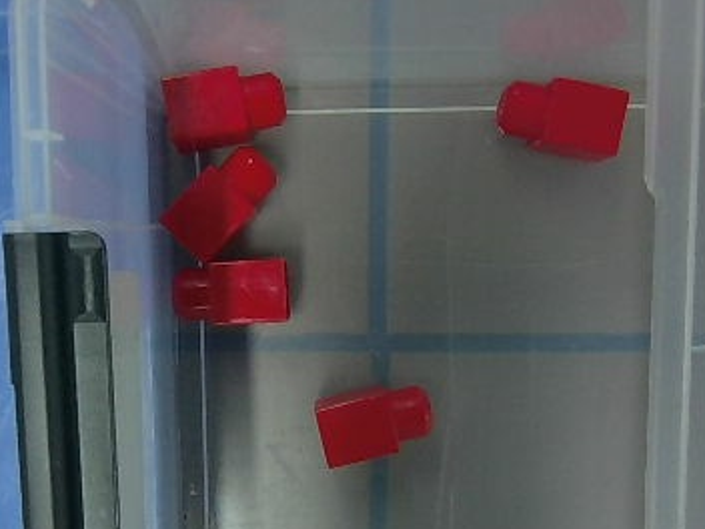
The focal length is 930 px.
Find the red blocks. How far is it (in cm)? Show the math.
Pixel: (371, 423)
Endpoints: (319, 435), (430, 411)
Size in the image = √((430 − 319)² + (435 − 411)²) = 114 px
Real size ≈ 5.7 cm
Depth = focal length × real size ÷ size in the image = 930 × 5.7 ÷ 114 = 46.5 cm
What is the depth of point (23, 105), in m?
0.316
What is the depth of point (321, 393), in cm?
48.9
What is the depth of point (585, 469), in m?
0.493
